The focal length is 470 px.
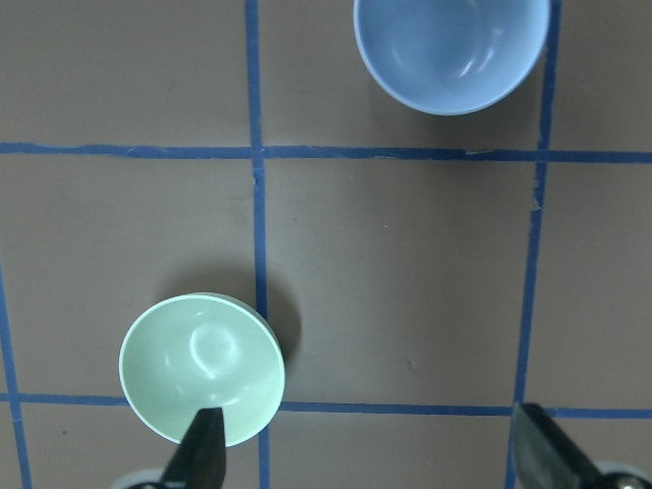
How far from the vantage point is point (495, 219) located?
16.23 inches

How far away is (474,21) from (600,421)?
382 mm

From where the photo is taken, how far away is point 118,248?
0.424 metres

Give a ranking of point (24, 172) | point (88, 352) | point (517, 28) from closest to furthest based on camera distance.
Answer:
point (517, 28) < point (24, 172) < point (88, 352)

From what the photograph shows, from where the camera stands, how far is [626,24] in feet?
1.240

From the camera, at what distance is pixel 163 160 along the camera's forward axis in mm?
407

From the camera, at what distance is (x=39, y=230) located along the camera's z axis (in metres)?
0.422

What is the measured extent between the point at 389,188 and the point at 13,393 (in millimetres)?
409

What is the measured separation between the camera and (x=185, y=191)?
1.351 ft

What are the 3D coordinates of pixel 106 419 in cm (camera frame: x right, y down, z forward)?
(-21.7, 16.9, 46.1)

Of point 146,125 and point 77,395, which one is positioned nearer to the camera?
point 146,125

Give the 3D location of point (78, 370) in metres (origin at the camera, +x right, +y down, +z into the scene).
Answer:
(-0.238, 0.118, 0.450)

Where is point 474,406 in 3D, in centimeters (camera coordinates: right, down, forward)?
(13.9, 15.3, 45.0)

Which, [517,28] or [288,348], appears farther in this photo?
[288,348]

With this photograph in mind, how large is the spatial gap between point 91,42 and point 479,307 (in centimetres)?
40.2

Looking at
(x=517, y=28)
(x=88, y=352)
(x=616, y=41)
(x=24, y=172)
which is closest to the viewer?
(x=517, y=28)

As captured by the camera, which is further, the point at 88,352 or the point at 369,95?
the point at 88,352

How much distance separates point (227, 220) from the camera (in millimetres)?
417

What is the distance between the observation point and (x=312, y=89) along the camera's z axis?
0.392 metres

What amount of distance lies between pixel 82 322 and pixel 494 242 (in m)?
0.384

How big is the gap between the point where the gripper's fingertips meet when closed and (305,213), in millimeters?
270

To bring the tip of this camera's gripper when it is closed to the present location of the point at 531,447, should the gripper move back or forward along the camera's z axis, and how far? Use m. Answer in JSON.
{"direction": "back", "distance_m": 0.029}

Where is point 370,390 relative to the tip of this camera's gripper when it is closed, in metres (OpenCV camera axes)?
(0.027, 0.080, 0.288)

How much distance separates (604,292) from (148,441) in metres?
0.453

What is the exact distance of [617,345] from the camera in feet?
1.426

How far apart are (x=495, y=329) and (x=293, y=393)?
0.198 metres

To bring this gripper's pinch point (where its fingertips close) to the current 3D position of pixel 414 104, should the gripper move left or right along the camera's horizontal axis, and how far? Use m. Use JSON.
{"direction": "right", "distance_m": 0.049}
